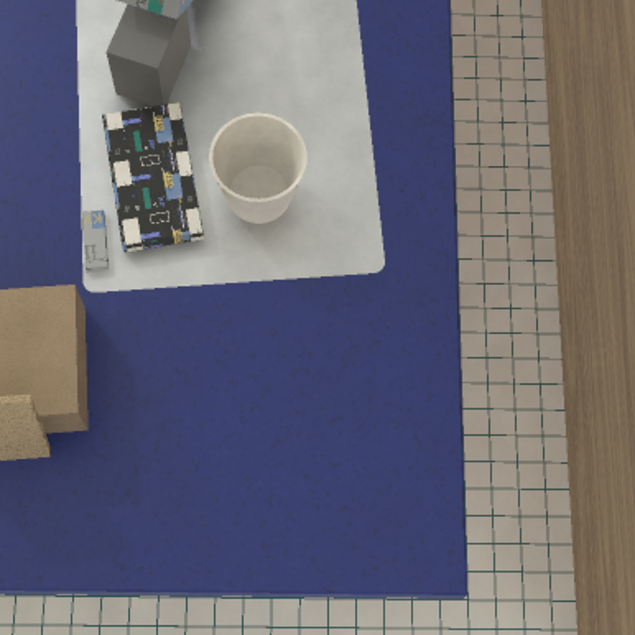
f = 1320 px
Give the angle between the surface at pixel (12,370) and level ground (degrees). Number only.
0
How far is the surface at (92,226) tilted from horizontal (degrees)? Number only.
0
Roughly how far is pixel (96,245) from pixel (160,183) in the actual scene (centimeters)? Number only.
7.8
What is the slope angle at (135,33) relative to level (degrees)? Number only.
0
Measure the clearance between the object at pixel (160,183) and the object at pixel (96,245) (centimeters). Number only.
1.1
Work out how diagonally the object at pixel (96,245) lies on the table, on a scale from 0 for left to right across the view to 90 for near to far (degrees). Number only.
83
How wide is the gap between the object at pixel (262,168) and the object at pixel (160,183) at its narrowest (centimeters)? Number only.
2.3
